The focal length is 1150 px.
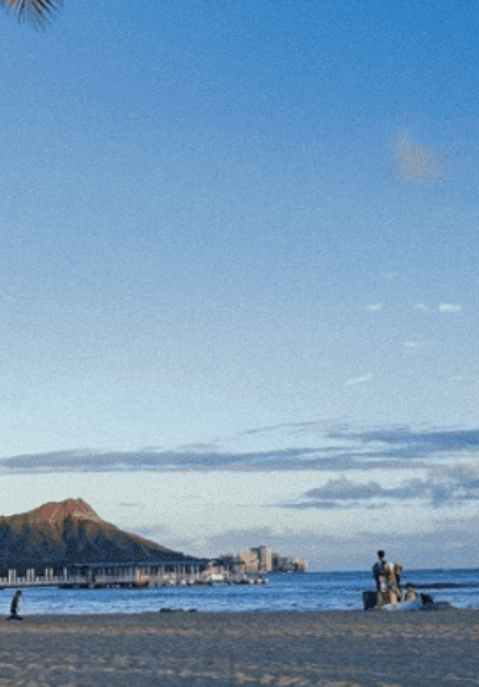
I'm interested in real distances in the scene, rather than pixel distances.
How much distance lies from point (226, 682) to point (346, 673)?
1186 millimetres

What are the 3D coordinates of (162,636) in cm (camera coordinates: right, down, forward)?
(-113, 419, 1742)

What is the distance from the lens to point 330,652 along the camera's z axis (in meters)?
13.5

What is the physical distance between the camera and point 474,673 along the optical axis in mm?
10477

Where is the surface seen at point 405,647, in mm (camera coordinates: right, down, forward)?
(1901, 3439, 13931)

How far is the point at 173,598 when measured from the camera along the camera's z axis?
243 feet

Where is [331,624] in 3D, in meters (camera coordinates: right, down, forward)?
(1.51, 4.56, 19.91)

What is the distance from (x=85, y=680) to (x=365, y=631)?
7.64 m

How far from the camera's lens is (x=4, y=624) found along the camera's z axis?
70.4ft

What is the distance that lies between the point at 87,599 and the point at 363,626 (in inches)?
1947

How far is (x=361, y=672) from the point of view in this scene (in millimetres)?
10891

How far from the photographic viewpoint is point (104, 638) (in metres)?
16.8

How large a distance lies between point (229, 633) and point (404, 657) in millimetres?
6299

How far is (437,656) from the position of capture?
41.0 ft

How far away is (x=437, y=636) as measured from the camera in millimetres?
15640

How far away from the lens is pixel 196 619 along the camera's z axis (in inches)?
951

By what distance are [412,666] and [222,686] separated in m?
2.24
